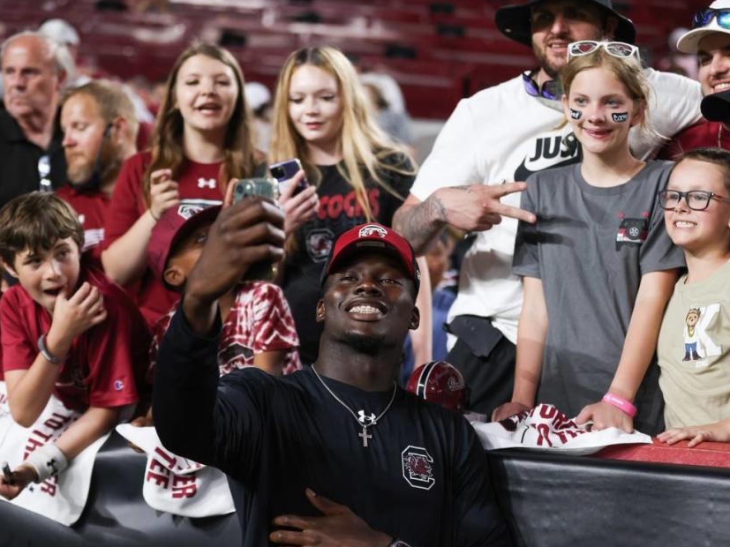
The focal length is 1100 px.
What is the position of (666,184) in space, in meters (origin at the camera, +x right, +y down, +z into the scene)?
(0.85, -0.25, 3.09)

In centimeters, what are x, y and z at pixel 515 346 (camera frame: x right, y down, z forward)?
(47, 23, 346)

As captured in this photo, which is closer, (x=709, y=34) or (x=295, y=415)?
(x=295, y=415)

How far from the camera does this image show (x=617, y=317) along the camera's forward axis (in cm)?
312

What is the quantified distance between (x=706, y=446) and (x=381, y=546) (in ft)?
2.78

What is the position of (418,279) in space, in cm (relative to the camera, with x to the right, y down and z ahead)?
(15, 2, 298)

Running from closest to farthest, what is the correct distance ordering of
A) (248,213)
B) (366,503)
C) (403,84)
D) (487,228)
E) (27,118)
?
(248,213) < (366,503) < (487,228) < (27,118) < (403,84)

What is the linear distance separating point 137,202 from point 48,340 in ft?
3.12

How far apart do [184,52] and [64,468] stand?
176 centimetres

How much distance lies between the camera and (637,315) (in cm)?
304

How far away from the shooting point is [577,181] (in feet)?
10.6

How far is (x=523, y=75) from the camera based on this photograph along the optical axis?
11.9 ft

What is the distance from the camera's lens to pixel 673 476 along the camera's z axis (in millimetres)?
2646

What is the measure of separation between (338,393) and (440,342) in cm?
231

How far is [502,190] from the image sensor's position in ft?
10.3

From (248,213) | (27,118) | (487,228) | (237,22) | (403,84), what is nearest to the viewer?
(248,213)

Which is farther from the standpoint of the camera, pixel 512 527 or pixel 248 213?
pixel 512 527

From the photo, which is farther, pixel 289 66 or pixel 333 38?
pixel 333 38

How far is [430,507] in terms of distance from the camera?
273 cm

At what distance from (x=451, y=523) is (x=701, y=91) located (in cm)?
161

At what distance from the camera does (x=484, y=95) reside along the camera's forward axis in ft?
12.1

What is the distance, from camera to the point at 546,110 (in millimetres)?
3557

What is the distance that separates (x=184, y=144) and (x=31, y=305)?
1.01m
